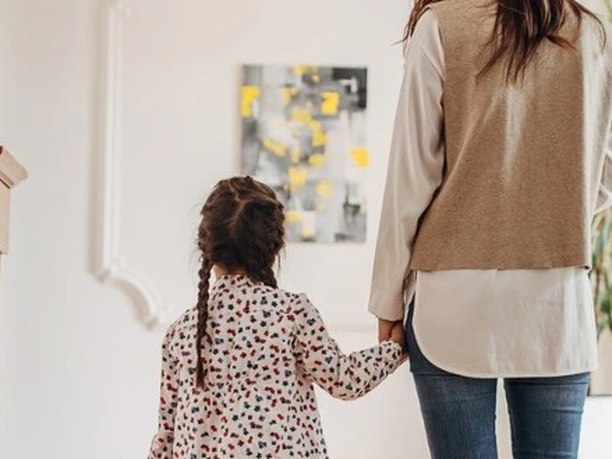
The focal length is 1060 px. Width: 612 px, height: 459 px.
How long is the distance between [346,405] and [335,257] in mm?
550

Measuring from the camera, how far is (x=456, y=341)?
56.2 inches

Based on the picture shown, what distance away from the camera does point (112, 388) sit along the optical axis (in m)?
3.90

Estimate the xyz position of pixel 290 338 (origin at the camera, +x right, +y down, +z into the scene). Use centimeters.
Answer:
(-2, 16, 159)

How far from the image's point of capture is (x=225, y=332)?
1594mm

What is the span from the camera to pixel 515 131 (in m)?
1.48

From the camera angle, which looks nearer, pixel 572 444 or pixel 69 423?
pixel 572 444

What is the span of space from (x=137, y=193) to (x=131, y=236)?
16 cm

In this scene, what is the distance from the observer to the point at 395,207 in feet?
4.94

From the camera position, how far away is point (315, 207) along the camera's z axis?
393cm

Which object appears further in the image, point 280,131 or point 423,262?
point 280,131

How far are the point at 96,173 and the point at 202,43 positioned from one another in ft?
2.04

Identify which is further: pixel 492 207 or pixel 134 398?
pixel 134 398

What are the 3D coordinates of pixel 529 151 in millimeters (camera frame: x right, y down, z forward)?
(314, -110, 1479)

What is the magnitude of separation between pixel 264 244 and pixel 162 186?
2.42 meters

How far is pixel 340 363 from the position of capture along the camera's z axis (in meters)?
1.56

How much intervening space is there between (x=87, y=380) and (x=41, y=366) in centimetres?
17

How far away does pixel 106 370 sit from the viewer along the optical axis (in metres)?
3.91

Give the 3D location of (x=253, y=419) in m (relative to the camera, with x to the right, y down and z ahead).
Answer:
(-0.08, 0.28, 1.55)

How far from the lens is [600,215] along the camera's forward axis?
3688mm

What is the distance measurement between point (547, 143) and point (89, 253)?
274 cm
